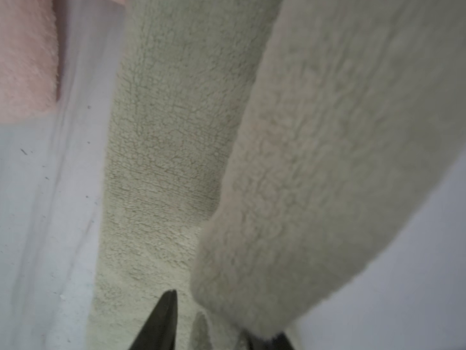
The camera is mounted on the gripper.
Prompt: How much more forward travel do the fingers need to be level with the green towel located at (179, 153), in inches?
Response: Something like 1.5 inches.

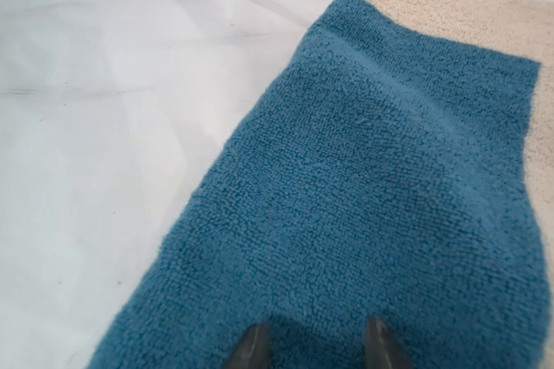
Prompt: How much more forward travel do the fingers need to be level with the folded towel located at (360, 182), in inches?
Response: Something like 1.7 inches.

